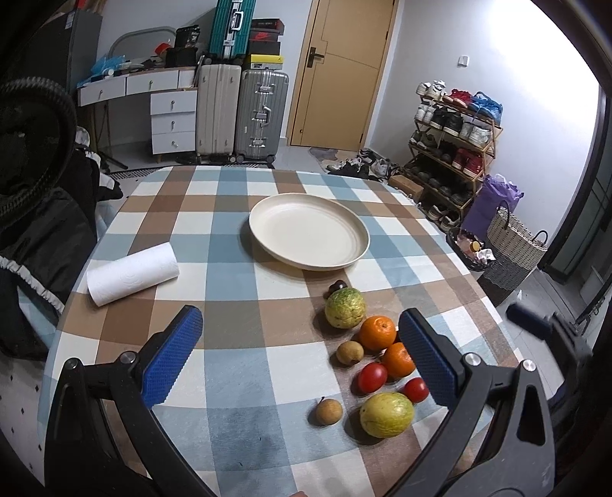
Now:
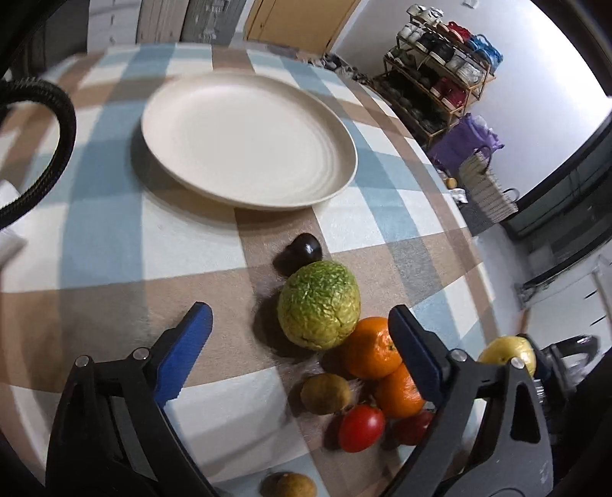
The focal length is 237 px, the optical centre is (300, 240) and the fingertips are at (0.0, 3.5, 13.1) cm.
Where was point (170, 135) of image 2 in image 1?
[263, 233]
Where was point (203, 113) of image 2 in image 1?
[279, 221]
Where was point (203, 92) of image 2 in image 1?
[278, 208]
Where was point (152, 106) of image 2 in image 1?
[251, 215]
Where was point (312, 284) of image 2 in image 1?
[339, 293]
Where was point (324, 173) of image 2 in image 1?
[351, 250]
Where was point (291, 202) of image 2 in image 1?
[332, 264]
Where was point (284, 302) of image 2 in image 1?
[327, 304]
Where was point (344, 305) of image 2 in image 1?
[353, 300]
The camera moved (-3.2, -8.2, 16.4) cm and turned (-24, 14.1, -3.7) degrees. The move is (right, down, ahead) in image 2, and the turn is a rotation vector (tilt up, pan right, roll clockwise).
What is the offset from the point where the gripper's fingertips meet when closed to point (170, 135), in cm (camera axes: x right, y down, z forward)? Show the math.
In image 1: (263, 233)
Lens distortion: too large to triangulate
Depth by eye ≈ 18.0 cm
Right of the camera ≈ -12.1 cm
Down from the camera ≈ -9.9 cm
From the fingertips = (right, down, depth) - fingertips = (-12.1, -9.9, 18.0) - (0.0, 3.5, 13.1) = (-12.1, -13.4, 4.9) cm
If I closed now, would that point be between the fingertips? no
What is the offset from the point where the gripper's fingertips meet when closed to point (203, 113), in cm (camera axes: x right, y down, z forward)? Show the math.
In image 1: (279, 221)
Lens distortion: too large to triangulate
Depth by eye ≈ 21.1 cm
Right of the camera ≈ -10.3 cm
Down from the camera ≈ -13.6 cm
From the fingertips = (right, down, depth) - fingertips = (-10.3, -13.6, 21.1) - (0.0, 3.5, 13.1) = (-10.3, -17.1, 8.0) cm
If I closed now, would that point be between the fingertips? no
